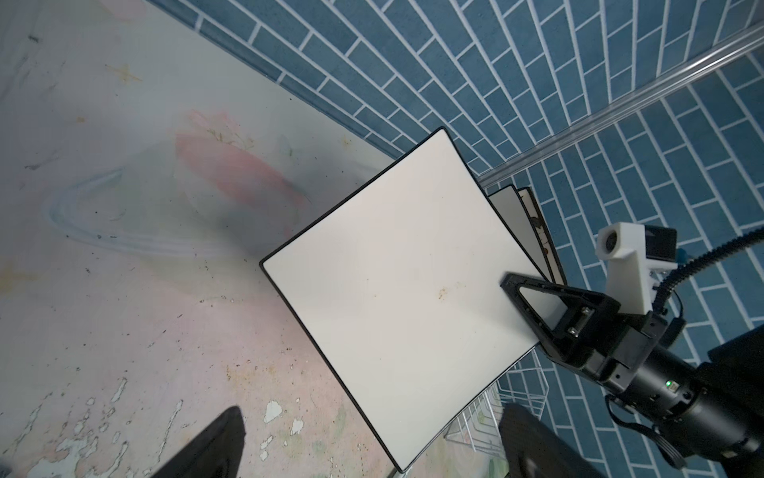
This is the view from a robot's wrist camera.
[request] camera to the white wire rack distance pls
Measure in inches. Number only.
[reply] 28.3
